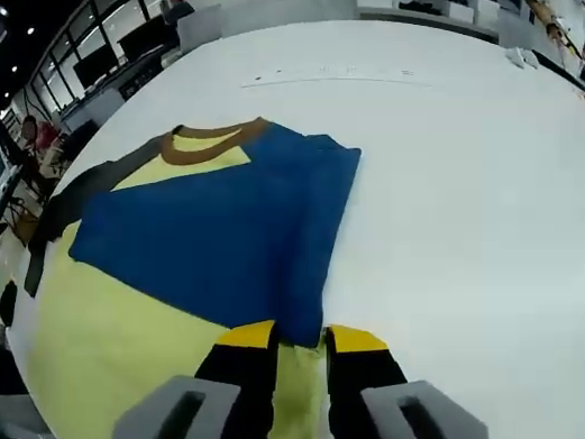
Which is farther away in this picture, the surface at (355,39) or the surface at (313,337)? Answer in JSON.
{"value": "surface at (355,39)"}

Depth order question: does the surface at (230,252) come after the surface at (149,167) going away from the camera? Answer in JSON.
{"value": false}

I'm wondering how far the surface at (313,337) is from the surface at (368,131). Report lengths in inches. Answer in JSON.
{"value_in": 7.3}

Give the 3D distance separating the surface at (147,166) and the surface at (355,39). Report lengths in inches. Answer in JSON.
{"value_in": 19.8}

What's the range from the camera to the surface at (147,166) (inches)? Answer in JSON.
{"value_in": 9.7}

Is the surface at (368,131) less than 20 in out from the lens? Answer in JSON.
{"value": true}

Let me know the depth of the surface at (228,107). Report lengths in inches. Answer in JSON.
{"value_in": 11.4}

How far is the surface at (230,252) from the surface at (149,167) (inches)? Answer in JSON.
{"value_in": 6.9}

